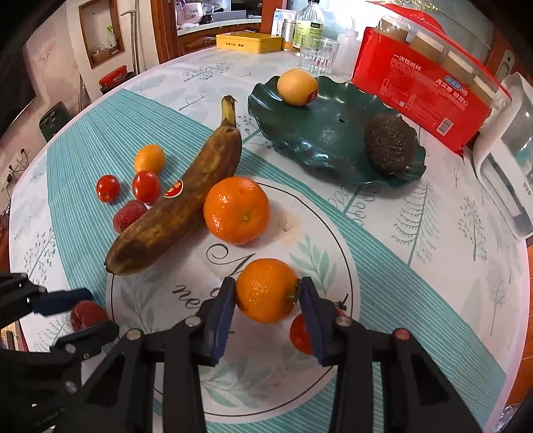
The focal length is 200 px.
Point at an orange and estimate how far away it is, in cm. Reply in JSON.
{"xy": [267, 289], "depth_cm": 10.6}
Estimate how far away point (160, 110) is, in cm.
23.8
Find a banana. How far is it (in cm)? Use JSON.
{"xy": [176, 214], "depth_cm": 12.8}
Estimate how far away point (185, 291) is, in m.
0.135
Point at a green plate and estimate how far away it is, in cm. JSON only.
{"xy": [320, 134], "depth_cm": 21.5}
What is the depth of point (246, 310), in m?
0.109
